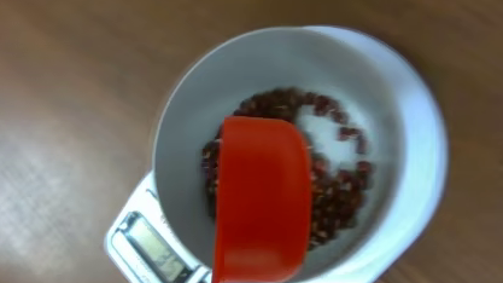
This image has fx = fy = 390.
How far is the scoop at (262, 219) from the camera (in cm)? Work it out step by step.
Physical size ~ 2.4 cm
Endpoints: (218, 217), (309, 222)
Size in the image = sqrt((309 - 218)**2 + (222 - 217)**2) = 91 px
Depth = focal length * physical size / size in the image = 390 * 2.4 / 91 = 10.3 cm
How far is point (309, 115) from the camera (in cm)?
21.6
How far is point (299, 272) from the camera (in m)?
0.178
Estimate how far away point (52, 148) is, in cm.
35.0
